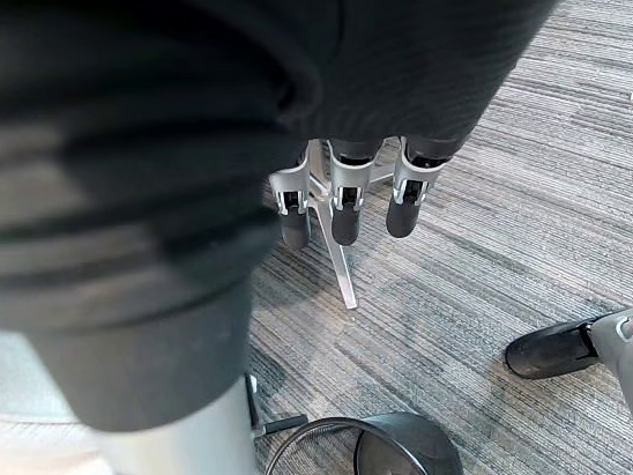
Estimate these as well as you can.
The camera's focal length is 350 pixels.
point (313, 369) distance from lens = 664 millimeters
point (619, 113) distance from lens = 544 millimeters
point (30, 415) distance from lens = 314 millimeters
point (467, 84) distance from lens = 69 millimeters
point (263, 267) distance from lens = 789 millimeters
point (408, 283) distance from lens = 621 millimeters
